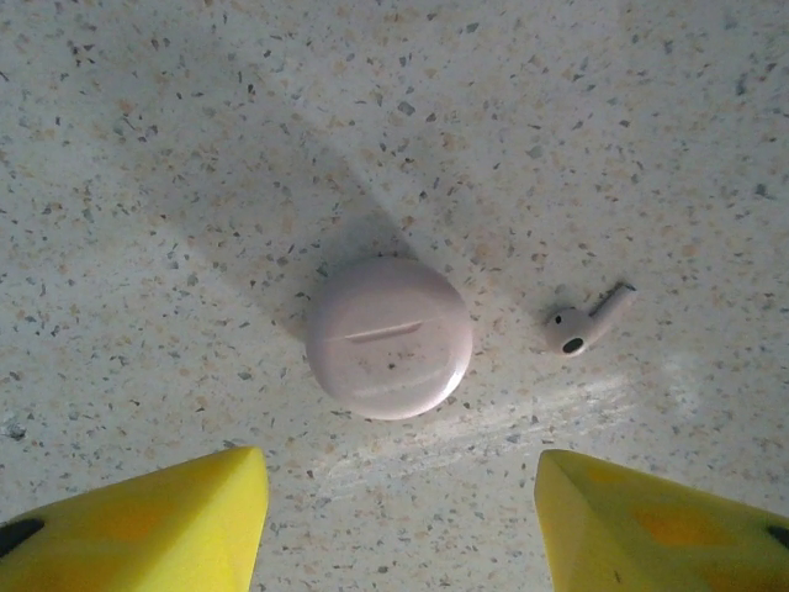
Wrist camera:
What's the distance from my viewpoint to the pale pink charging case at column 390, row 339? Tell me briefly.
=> Roughly 13.3 centimeters.
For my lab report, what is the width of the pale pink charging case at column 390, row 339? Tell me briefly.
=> Approximately 4.7 centimeters.
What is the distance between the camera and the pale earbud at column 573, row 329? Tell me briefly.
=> Roughly 14.3 centimeters.
